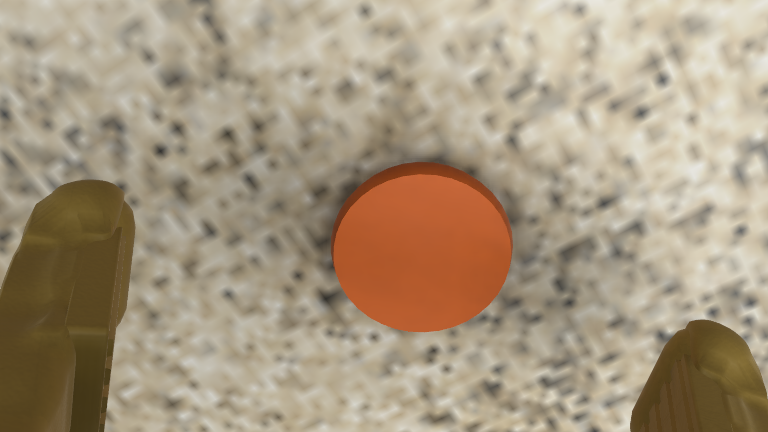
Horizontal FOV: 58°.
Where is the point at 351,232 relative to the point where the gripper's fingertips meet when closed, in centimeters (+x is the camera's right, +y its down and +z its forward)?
(-1.0, -1.5, 1.9)

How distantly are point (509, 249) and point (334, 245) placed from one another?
3.9 centimetres

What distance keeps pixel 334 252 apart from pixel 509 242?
3.9 centimetres

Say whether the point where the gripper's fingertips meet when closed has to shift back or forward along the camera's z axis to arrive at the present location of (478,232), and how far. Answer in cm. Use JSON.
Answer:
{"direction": "forward", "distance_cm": 1.8}

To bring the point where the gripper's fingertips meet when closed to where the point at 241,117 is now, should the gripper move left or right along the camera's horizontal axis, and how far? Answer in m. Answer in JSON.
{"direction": "left", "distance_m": 0.034}

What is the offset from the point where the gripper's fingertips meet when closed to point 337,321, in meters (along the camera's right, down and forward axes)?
(-0.014, 0.007, 0.038)

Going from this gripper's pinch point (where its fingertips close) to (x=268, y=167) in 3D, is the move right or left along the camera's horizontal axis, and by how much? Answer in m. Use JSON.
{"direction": "left", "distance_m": 0.029}

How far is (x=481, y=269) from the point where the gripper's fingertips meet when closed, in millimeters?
30

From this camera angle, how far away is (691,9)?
140mm

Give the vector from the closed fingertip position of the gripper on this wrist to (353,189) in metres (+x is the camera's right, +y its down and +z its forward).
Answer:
(-0.010, -0.025, 0.024)

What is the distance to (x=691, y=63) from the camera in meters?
0.145

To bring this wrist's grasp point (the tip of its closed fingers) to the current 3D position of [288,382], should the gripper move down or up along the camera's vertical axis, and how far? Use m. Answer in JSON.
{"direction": "down", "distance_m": 0.024}

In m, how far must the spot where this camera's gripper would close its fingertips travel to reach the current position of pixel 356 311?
0.038

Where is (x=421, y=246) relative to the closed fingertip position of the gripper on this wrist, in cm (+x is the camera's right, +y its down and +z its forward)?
(0.6, -1.2, 2.0)

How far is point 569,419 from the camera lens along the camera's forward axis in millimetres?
184

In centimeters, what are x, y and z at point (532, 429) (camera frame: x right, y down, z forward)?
(4.0, 5.7, 18.5)

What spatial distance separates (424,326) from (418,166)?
0.039 meters

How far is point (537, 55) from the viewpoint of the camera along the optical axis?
145mm

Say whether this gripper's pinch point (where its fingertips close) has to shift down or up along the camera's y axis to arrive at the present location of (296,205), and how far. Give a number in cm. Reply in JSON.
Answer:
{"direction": "up", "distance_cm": 2.2}

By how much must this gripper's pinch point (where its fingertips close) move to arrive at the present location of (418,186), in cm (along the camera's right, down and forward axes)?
(0.5, -2.5, 1.4)
